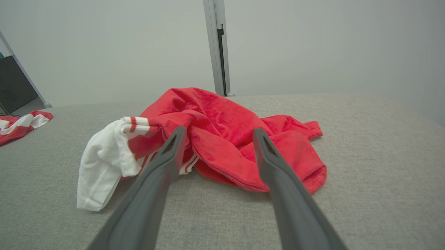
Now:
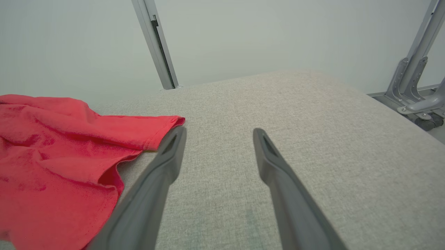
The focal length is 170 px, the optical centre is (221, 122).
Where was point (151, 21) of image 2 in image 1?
[218, 30]
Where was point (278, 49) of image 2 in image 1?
[340, 68]
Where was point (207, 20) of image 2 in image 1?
[271, 34]
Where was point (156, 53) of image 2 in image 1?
[216, 61]
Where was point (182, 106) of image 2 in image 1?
hidden
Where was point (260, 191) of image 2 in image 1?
[348, 221]
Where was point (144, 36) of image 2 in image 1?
[208, 43]
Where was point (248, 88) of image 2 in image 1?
[317, 108]
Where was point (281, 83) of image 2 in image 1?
[353, 107]
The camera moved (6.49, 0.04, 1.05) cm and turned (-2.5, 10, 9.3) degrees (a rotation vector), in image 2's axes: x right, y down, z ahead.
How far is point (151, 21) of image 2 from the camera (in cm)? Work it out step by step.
Match in image 1: (218, 30)
Lens distortion: small
With the camera's turn undone = (218, 30) rotated by (2.5, -10, -9.3) degrees = (171, 22)
Parallax in x = 171 - 151 = 20 px
Pixels from centre = 171 - 221 = -50 px
Depth = (focal length · move right - pixels from centre · move ahead) / parallax = (170 · 6.49 - (-50) · 1.05) / 20 = (1103.3 - (-52.5)) / 20 = 1155.8 / 20 = 57.8 cm
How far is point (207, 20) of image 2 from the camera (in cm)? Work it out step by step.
Match in image 1: (271, 34)
Lens distortion: small
With the camera's turn undone = (271, 34) rotated by (2.5, -10, -9.3) degrees = (226, 22)
Parallax in x = 226 - 207 = 19 px
Pixels from centre = 226 - 221 = 5 px
Depth = (focal length · move right - pixels from centre · move ahead) / parallax = (170 · 6.49 - 5 · 1.05) / 19 = (1103.3 - 5.25) / 19 = 1098.05 / 19 = 57.8 cm
